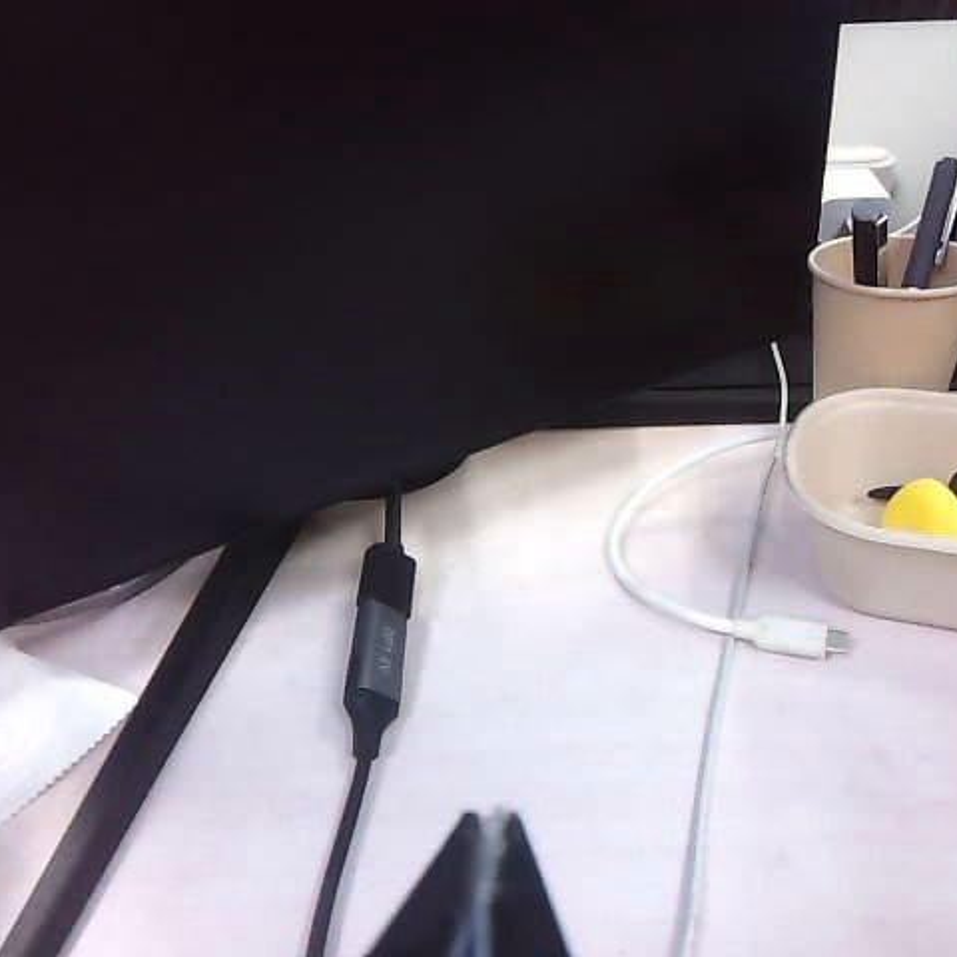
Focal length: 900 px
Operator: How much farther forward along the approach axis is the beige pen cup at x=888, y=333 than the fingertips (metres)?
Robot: 0.297 m.
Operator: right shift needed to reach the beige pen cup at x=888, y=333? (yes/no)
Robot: Yes.
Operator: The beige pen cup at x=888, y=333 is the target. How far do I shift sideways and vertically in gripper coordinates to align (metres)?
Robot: Right by 0.133 m / down by 0.050 m.
